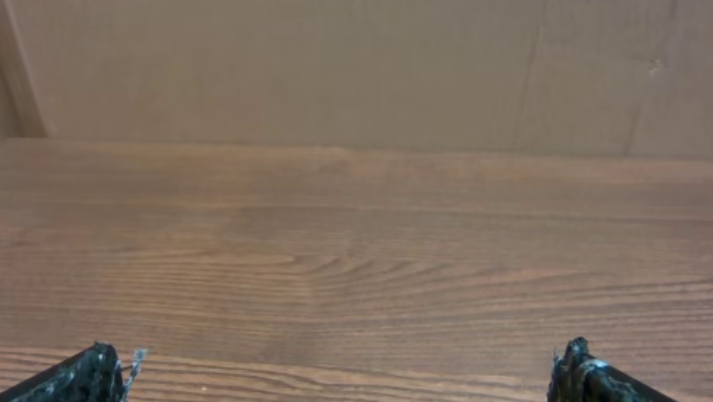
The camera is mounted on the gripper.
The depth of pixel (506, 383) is 290 mm.
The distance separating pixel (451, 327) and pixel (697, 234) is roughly 292 mm.
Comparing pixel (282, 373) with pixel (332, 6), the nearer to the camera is pixel (282, 373).
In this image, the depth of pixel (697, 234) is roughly 444 mm.
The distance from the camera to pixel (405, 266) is 396 mm.
